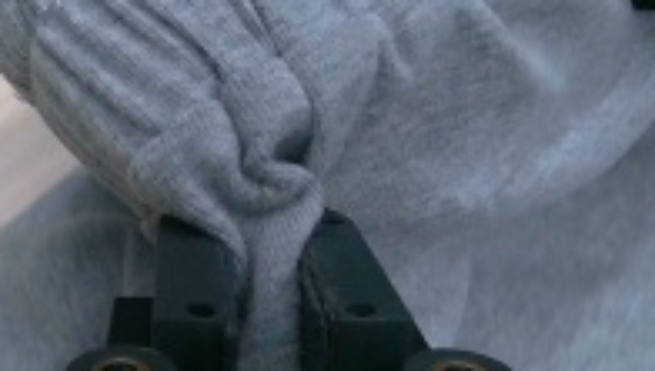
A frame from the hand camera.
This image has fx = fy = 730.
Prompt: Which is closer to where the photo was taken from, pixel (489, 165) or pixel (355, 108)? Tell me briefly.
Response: pixel (355, 108)

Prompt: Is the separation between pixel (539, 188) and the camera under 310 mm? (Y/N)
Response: Y

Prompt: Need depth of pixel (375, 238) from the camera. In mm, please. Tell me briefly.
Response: About 115 mm.

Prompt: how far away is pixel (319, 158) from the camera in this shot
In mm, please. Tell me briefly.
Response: About 100 mm from the camera.

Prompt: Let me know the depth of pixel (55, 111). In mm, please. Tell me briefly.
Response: It's 95 mm away.

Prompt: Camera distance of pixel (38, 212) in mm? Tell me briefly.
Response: Around 163 mm.

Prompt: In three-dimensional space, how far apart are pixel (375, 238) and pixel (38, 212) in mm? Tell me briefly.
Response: It's about 89 mm.

